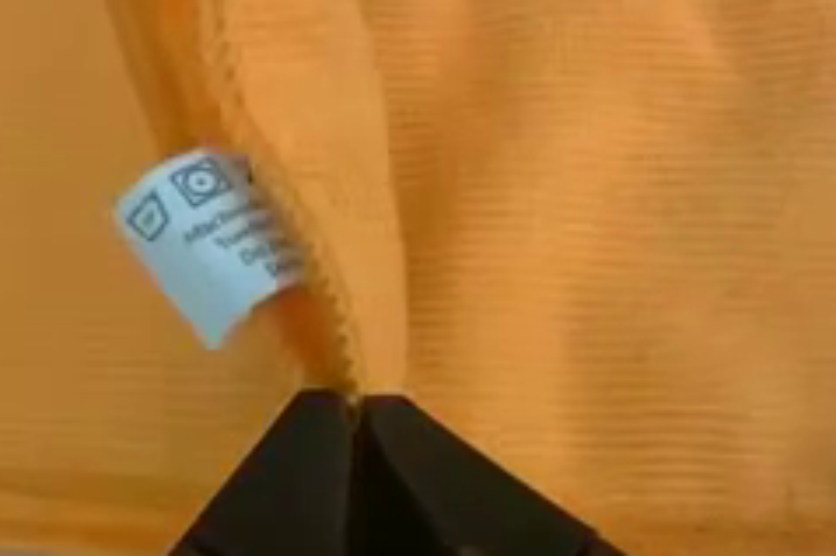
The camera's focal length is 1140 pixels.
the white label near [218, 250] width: 0.015 m
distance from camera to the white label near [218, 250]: 0.122 m
